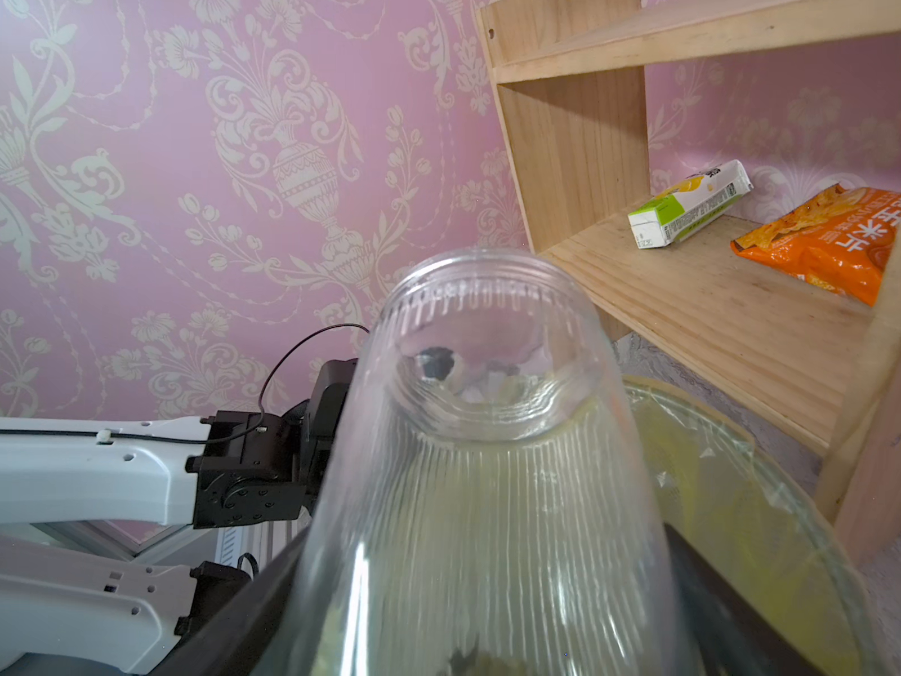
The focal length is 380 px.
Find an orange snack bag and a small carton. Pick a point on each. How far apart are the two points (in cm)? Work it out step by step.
Orange snack bag: pixel (831, 243), depth ≈ 29.9 cm
Small carton: pixel (696, 200), depth ≈ 42.7 cm
Gap across the image ≈ 8.0 cm
Depth gap = 42.7 − 29.9 = 12.8 cm
Distance = √(gap across the image² + depth gap²) = √(8.0² + 12.8²) = 15.1 cm
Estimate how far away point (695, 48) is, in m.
0.20
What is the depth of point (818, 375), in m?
0.27
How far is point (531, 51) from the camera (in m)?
0.42
